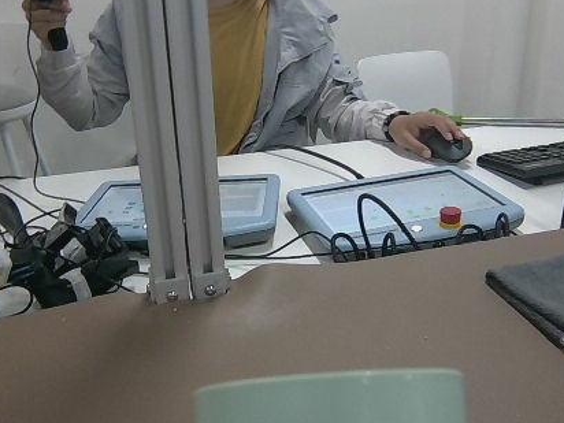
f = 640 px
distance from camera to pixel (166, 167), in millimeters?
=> Around 510 millimeters.
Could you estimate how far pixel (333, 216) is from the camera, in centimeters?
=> Around 89.8 centimeters.
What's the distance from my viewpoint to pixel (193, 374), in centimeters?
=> Around 46.2 centimeters.
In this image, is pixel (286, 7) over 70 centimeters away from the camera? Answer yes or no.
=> Yes.
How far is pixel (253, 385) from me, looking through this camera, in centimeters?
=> Around 12.6 centimeters.
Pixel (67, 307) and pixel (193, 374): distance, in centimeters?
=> Around 15.6 centimeters.
